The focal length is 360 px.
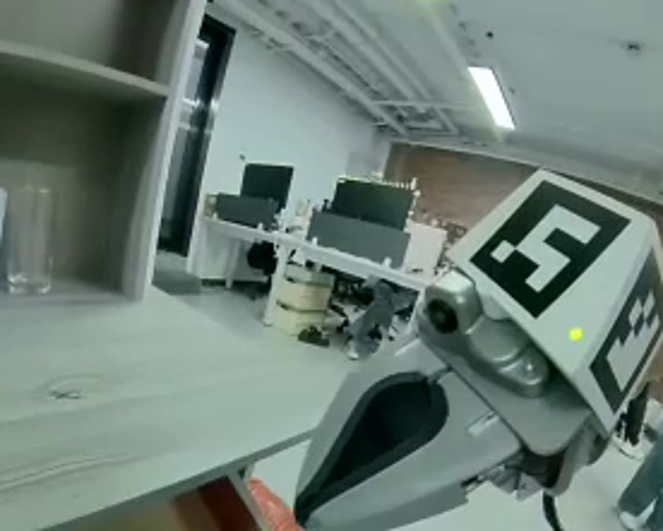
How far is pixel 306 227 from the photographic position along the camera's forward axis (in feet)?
9.933

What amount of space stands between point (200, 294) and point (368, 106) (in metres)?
3.257

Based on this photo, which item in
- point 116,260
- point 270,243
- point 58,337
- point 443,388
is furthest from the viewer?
point 270,243

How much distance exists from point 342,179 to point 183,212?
1.716m

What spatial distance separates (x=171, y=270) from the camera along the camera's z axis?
327.4cm

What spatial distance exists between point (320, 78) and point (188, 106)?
1.764 m

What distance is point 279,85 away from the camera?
406.7 cm

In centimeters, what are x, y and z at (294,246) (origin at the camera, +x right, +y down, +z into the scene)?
(-28.6, -15.4, 287.9)

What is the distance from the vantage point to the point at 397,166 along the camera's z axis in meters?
5.470

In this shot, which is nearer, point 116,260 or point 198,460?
point 198,460

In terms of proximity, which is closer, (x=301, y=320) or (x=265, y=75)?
(x=301, y=320)

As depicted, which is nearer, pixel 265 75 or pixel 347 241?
pixel 347 241

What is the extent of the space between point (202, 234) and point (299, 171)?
1.511m

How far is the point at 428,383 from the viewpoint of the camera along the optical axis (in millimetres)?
175

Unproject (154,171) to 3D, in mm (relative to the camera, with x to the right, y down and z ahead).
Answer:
(-223, -132, 448)

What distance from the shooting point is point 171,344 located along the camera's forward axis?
1.115ft

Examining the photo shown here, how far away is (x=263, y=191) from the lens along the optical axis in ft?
10.875

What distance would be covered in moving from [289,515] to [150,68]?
965mm

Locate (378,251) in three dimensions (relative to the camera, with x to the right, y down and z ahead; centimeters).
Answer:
(31.9, -10.1, 256.2)

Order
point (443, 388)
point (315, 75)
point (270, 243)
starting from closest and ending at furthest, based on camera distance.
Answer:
point (443, 388) < point (270, 243) < point (315, 75)

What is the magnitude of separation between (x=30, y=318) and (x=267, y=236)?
276.4 centimetres

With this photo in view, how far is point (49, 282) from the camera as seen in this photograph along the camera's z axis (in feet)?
1.279

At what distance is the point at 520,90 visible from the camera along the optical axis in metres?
3.682
